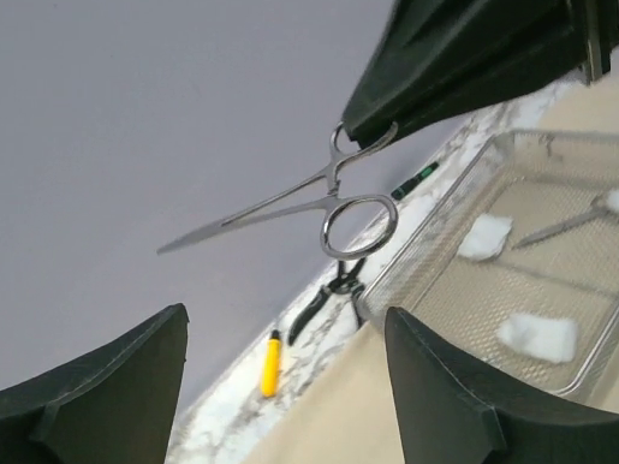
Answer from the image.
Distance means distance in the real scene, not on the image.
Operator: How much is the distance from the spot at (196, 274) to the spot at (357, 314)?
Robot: 22.2 centimeters
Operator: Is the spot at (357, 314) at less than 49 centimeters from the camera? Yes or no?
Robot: No
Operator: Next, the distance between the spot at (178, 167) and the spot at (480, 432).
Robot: 53.8 centimeters
